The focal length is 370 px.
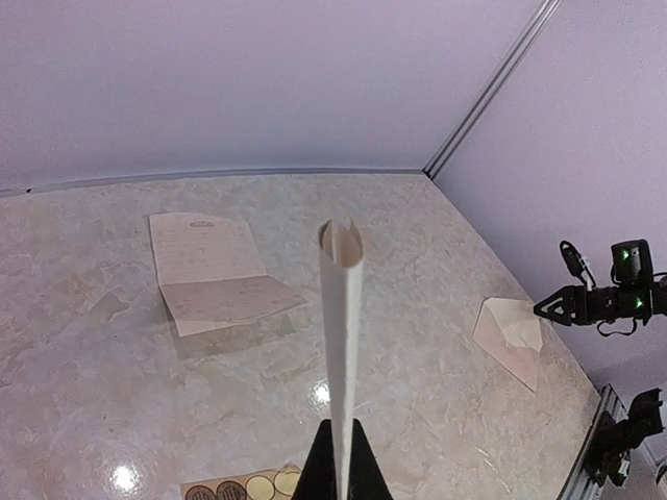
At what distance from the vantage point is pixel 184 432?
29.0cm

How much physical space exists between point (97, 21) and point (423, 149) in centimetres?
76.6

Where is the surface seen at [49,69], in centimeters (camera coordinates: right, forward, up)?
(-32.2, 29.2, 20.5)

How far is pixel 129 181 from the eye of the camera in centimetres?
46.2

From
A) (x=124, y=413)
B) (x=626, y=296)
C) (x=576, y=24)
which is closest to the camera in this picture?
(x=124, y=413)

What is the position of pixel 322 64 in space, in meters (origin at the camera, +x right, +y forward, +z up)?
(-0.018, 0.519, 0.287)

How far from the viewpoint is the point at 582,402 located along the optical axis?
1.915 ft

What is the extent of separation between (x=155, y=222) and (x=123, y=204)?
0.06 meters

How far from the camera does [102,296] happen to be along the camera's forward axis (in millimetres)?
337

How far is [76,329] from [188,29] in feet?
1.18

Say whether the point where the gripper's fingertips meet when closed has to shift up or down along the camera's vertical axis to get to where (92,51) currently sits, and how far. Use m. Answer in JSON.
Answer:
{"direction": "up", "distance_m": 0.277}

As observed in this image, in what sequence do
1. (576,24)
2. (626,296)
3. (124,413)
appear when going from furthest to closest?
1. (576,24)
2. (626,296)
3. (124,413)

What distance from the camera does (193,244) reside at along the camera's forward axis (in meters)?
0.44

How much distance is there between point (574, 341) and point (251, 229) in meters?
0.78

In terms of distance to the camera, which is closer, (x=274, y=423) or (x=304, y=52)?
(x=274, y=423)

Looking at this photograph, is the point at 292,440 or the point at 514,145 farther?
the point at 514,145

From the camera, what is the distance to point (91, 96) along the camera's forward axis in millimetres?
354

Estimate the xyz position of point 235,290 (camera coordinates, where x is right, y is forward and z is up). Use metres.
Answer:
(-0.114, 0.410, -0.045)

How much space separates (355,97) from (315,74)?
111 millimetres

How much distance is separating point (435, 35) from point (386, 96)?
153 mm

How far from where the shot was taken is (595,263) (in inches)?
27.07

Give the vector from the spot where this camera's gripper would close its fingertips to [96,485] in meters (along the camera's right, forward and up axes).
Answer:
(-0.200, 0.123, -0.145)

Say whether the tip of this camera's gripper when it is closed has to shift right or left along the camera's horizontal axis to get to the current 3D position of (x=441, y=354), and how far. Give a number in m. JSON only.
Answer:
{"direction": "right", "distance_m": 0.154}

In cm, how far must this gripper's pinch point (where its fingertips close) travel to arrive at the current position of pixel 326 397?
31.0

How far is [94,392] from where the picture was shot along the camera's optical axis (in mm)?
271

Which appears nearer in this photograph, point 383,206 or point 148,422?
point 148,422

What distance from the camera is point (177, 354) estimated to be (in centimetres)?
33.9
